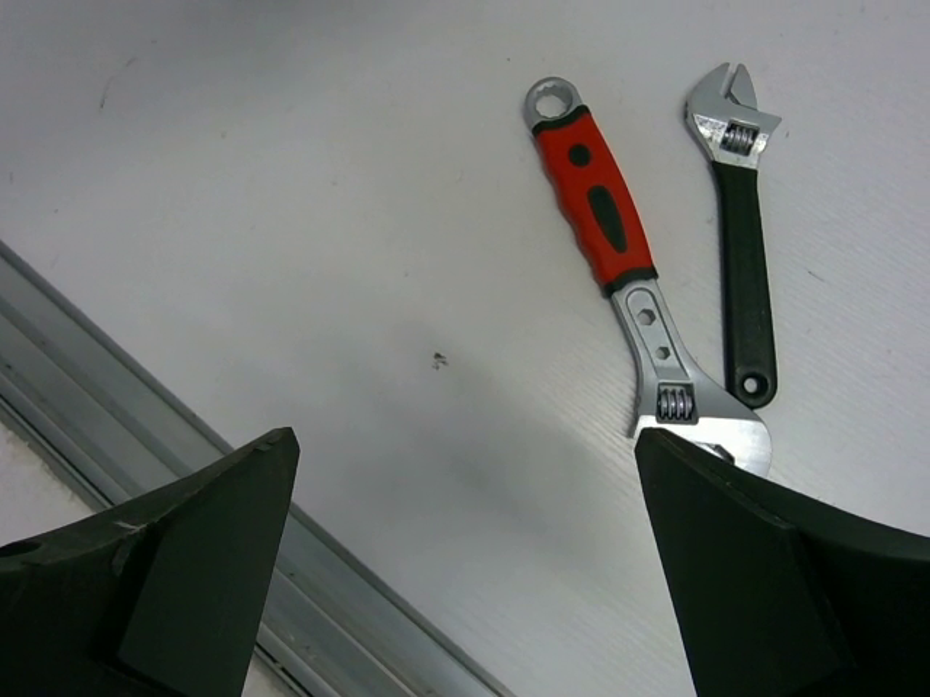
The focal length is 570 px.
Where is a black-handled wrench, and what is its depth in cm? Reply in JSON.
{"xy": [731, 129], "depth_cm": 31.1}
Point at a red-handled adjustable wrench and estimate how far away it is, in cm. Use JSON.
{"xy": [679, 400], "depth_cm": 29.2}
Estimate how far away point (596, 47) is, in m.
0.339
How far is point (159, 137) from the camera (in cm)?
37.4
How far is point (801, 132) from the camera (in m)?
0.314
